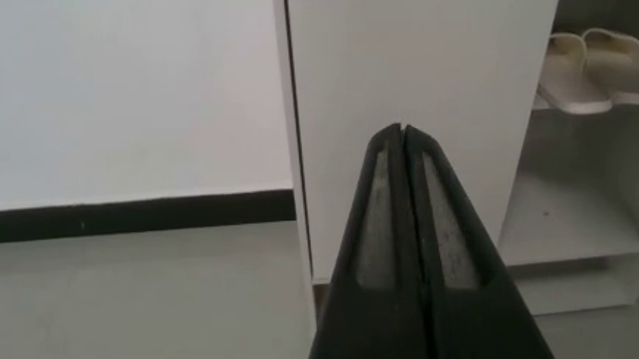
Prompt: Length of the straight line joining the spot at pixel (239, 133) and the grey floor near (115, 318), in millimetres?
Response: That's roughly 341 mm.

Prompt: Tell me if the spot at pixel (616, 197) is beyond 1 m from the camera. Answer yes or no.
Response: no

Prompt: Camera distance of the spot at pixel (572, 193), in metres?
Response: 0.719 m, roughly.

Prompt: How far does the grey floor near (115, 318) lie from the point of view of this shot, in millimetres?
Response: Depth: 778 mm.

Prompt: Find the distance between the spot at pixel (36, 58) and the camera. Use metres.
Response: About 0.694 m.

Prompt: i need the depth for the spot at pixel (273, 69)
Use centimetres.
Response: It's about 71.4 cm away.

